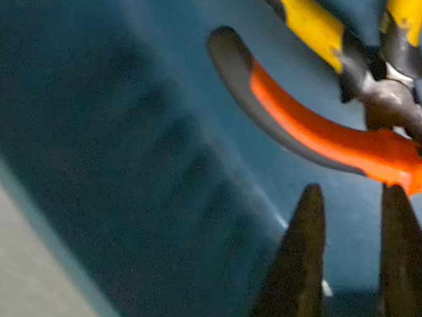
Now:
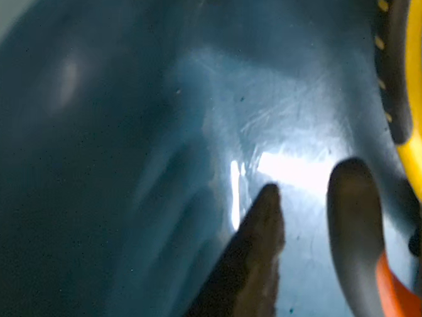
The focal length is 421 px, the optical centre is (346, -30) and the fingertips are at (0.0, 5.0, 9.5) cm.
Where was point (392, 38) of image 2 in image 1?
out of view
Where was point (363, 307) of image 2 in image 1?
[264, 120]
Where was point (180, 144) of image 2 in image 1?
[152, 87]
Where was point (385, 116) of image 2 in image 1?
[268, 4]
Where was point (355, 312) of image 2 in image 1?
[258, 124]
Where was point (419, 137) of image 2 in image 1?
[292, 10]
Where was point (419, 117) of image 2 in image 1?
out of view
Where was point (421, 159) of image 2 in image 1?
[303, 26]
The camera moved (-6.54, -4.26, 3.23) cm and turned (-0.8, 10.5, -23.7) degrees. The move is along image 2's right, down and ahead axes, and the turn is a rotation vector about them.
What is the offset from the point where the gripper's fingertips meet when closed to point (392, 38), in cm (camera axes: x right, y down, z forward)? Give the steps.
In image 1: out of view, so can't triangulate
Depth ≈ 10.6 cm
Right of the camera = (x − centre x) × depth ÷ focal length = (392 − 346) × 10.6 ÷ 421 = 1.2 cm
Down from the camera = (y − centre y) × depth ÷ focal length = (38 − (-30)) × 10.6 ÷ 421 = 1.7 cm
Offset = (right, down, depth) − fingertips = (1.2, 1.7, 10.6) − (0.0, 5.0, 9.5) = (1.2, -3.3, 1.1) cm
Would closing now pinch that exact spot? no
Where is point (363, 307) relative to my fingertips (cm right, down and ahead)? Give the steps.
In image 1: (264, 120)
Lens distortion: small
Corrected for the turn = (264, 120) rotated by (0.8, -10.5, 23.7) degrees = (126, 59)
Parallax in y = 59 − 307 = -248 px
Pixels from centre = 59 − (-30) = 89 px
Depth = (focal length × move down − pixels from centre × move ahead) ÷ parallax = (421 × (-4.26) − 89 × 3.23) ÷ (-248) = (-1793.46 − 287.47) ÷ (-248) = -2080.93 ÷ (-248) = 8.4 cm
Right of the camera ≈ 0.3 cm
Down from the camera ≈ 6.3 cm
Offset = (right, down, depth) − fingertips = (0.3, 6.3, 8.4) − (0.0, 5.0, 9.5) = (0.3, 1.3, -1.1) cm
Would closing now pinch that exact spot? yes
